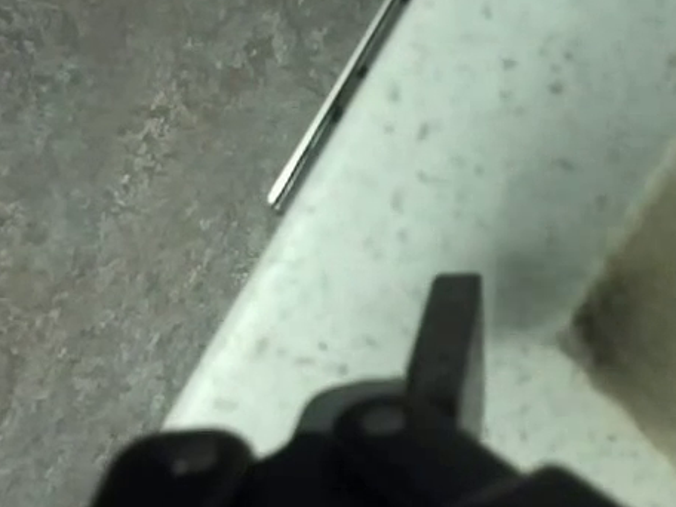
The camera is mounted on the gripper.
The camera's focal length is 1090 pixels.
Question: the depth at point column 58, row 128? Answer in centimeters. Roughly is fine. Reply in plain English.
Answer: From where the picture was taken, point column 58, row 128 is about 111 cm away.

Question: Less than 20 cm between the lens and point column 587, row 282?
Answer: yep

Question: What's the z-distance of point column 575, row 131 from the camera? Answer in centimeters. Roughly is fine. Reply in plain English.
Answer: Point column 575, row 131 lies at roughly 16 cm from the camera.

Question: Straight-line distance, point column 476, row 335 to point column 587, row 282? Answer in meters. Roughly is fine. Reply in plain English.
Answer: The segment joining point column 476, row 335 and point column 587, row 282 has a length of 0.03 m.

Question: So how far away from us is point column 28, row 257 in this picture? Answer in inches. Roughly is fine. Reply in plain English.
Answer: Point column 28, row 257 has a depth from the camera of 45 in.

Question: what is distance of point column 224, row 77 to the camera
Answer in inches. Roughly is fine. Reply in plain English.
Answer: The camera sees point column 224, row 77 at a depth of 42 in.

